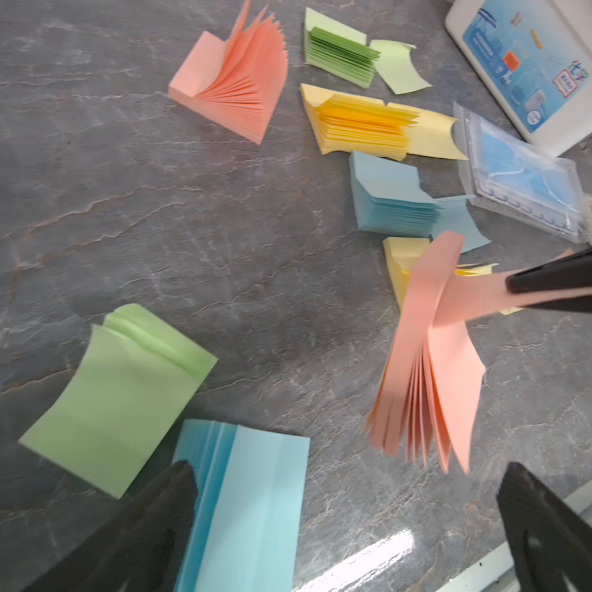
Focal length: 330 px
Q: Gripper-to-pink page located at (473,298) alignment offset, please.
A: 0.050 meters right / 0.029 meters up.
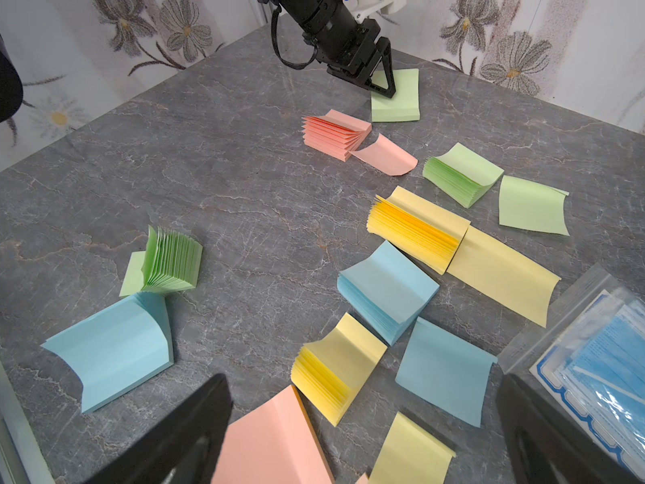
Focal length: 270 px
Q: Gripper-to-loose pink page located at (385,155) alignment offset, please.
A: 0.031 meters right / 0.004 meters up.
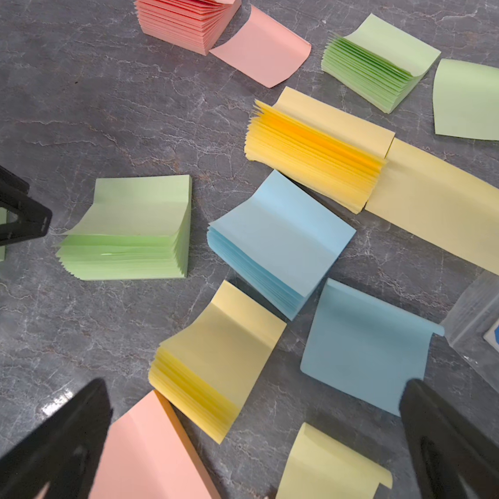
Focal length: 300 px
Q: Gripper-to-salmon-pink page located at (260,46) alignment offset, please.
A: 0.004 meters right / 0.107 meters up.
